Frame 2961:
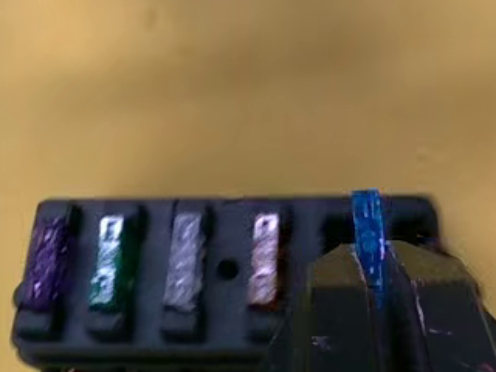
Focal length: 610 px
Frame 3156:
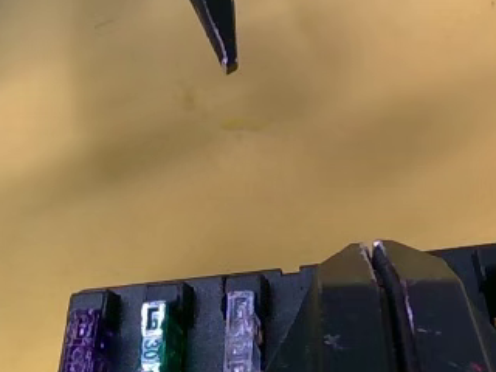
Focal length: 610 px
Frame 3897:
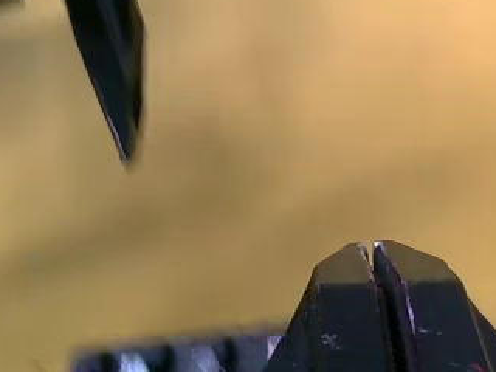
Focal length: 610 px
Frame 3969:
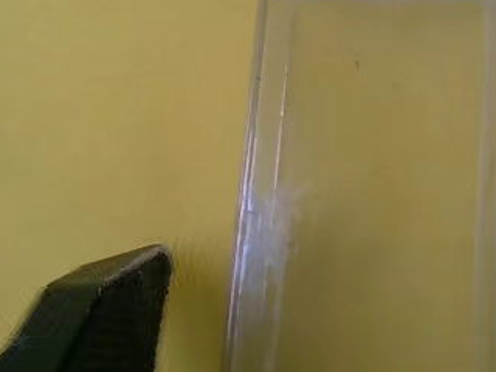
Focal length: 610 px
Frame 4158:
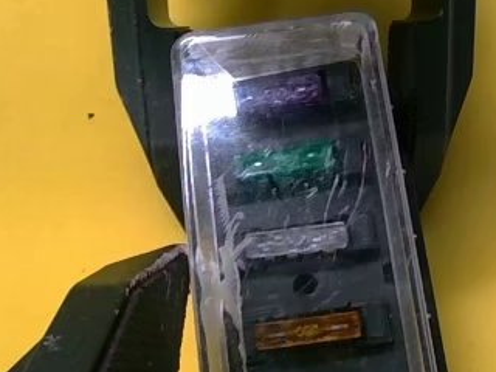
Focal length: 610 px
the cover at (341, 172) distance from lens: 11.7cm
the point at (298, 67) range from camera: 12.4cm
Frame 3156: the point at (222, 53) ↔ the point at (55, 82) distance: 9.9cm
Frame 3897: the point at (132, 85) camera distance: 16.3cm
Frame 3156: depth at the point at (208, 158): 19.2cm
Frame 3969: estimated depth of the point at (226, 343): 9.9cm
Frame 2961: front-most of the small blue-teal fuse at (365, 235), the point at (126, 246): The small blue-teal fuse at (365, 235)
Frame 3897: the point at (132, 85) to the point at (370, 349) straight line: 11.6cm
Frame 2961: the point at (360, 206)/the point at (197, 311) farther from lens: The point at (197, 311)
